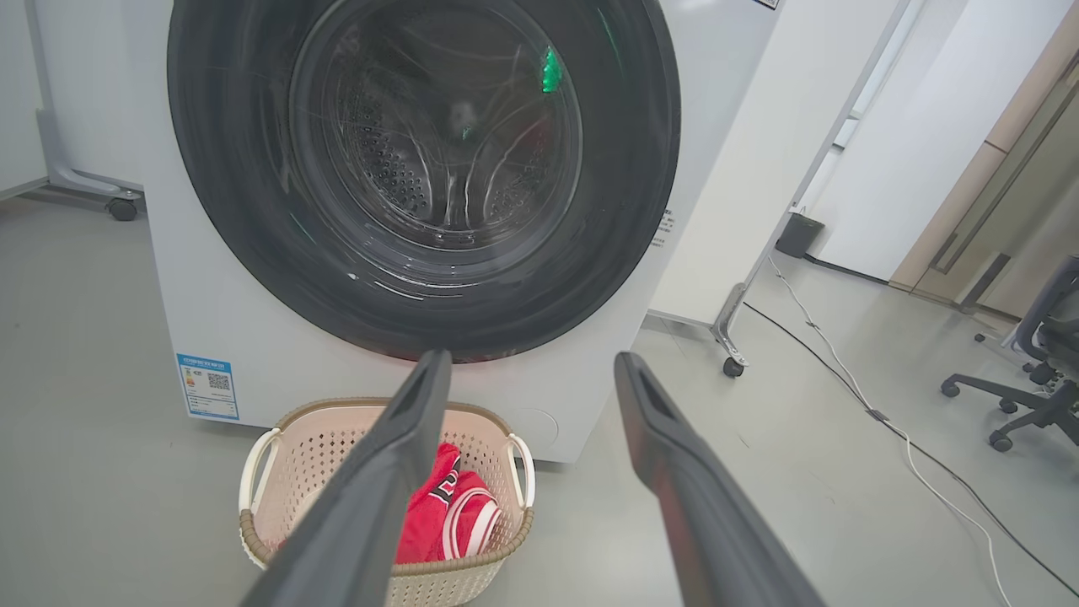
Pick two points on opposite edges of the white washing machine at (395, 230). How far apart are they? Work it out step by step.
Real span ~ 58.7 cm
Endpoints: (152, 230), (681, 230)
Apparent span = 681 - 152 = 529 px
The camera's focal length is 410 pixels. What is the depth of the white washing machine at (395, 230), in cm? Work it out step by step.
Distance from the camera = focal length * real span / apparent span = 410 * 58.7 / 529 = 45.5 cm
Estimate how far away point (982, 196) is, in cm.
298.2
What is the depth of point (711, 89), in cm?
40.8
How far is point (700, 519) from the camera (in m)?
0.061
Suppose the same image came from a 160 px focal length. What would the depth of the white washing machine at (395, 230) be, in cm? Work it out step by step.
Distance from the camera = focal length * real span / apparent span = 160 * 58.7 / 529 = 17.8 cm
